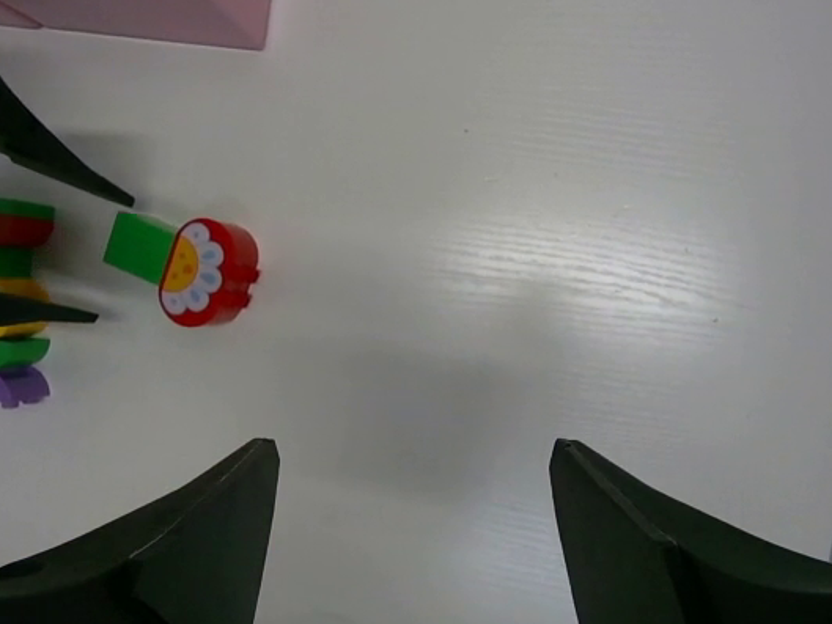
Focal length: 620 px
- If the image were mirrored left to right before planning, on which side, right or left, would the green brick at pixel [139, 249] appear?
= right
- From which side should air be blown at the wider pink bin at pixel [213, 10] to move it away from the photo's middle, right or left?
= right
